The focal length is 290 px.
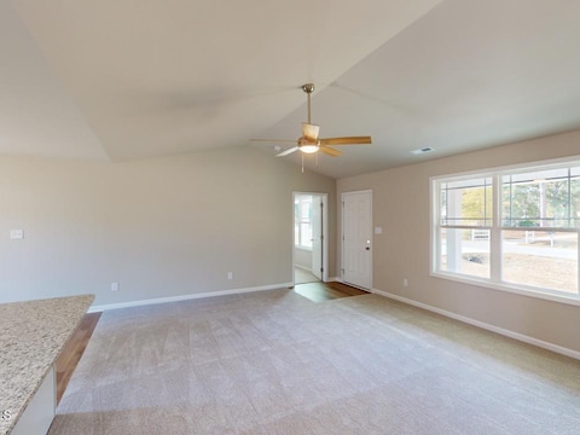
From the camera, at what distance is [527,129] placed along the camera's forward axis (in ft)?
10.1

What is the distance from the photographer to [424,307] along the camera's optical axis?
458cm

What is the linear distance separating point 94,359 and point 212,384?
1.45 metres

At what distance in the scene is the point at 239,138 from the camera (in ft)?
15.9

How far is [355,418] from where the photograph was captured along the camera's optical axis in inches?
85.3

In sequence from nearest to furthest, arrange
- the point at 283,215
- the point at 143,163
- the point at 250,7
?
the point at 250,7 < the point at 143,163 < the point at 283,215

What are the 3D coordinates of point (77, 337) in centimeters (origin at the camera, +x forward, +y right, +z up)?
(373, -260, -148)

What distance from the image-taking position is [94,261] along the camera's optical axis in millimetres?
4750

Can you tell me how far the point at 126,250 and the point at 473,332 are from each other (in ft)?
17.2

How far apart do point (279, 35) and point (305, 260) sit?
6565mm

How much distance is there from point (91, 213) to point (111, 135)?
6.12 feet

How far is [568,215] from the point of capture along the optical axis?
3.08m

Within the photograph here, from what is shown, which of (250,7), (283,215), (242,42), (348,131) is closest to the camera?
(250,7)

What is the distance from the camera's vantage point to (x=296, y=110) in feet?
11.6

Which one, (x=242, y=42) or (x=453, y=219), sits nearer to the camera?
(x=242, y=42)

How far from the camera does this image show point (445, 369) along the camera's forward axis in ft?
9.17

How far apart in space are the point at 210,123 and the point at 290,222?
9.79 feet

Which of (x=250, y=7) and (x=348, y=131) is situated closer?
(x=250, y=7)

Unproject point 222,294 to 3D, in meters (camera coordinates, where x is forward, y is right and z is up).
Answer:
(5.55, -1.24, -1.44)

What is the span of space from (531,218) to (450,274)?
1310mm

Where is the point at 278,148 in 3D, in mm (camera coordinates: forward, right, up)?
(5367, -194, 1269)

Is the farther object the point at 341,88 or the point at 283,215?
the point at 283,215

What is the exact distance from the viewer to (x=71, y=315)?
1.70 meters
